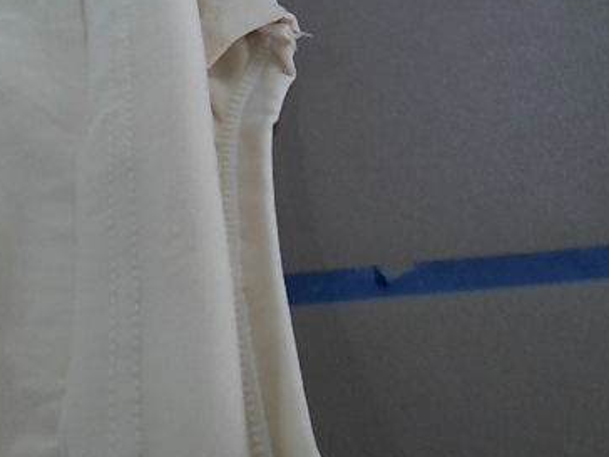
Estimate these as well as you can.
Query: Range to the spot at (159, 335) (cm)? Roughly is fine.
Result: I'd estimate 20 centimetres.
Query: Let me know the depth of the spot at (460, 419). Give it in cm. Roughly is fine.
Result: It's 22 centimetres away.
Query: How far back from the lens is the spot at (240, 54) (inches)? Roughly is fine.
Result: About 10 inches.
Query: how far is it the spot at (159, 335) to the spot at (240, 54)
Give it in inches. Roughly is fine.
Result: I'd say 4 inches.
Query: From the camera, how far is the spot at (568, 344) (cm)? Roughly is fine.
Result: Close to 23 centimetres.
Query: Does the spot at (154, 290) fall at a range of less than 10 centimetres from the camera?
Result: no
